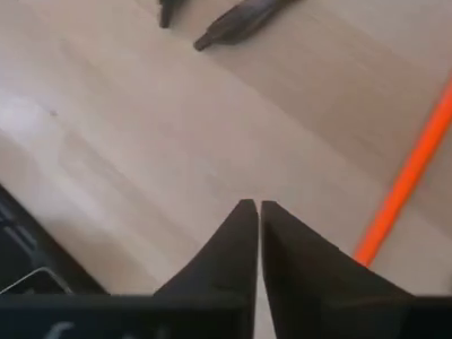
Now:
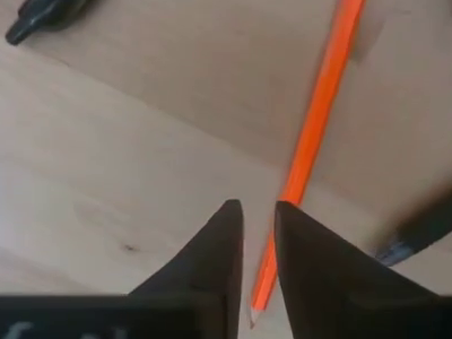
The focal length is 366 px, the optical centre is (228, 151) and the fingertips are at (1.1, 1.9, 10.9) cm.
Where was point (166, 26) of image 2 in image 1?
[312, 54]
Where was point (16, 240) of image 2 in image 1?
[160, 191]
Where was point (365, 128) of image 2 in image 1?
out of view
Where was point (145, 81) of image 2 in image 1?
[287, 96]
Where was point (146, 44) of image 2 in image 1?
[293, 65]
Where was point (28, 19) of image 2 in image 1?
[212, 34]
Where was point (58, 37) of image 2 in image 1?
[229, 51]
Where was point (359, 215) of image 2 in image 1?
[451, 247]
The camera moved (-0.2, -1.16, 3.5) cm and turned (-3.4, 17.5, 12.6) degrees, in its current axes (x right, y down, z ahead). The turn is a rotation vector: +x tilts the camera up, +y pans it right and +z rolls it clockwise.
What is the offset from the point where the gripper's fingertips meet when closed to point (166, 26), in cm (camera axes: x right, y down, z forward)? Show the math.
Same point in image 1: (312, 54)
Lens distortion: small
Corrected for the turn = (312, 54) rotated by (3.4, -17.5, -12.6) degrees = (174, 28)
Shift in x = 174 − 166 = 8 px, too small to triangulate
Depth ≈ 13.1 cm
Right of the camera = (x − centre x) × depth ÷ focal length = (166 − 228) × 13.1 ÷ 366 = -2.2 cm
Down from the camera = (y − centre y) × depth ÷ focal length = (26 − 151) × 13.1 ÷ 366 = -4.5 cm
Offset = (right, down, depth) − fingertips = (-2.2, -4.5, 13.1) − (1.1, 1.9, 10.9) = (-3.3, -6.4, 2.2) cm
Between the fingers? no
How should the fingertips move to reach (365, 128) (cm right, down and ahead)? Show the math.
Same point in image 1: out of view, so can't triangulate
Depth ≈ 14.2 cm
Right of the camera = (x − centre x) × depth ÷ focal length = (365 − 228) × 14.2 ÷ 366 = 5.3 cm
Down from the camera = (y − centre y) × depth ÷ focal length = (128 − 151) × 14.2 ÷ 366 = -0.9 cm
Offset = (right, down, depth) − fingertips = (5.3, -0.9, 14.2) − (1.1, 1.9, 10.9) = (4.2, -2.8, 3.3) cm
Between the fingers? no
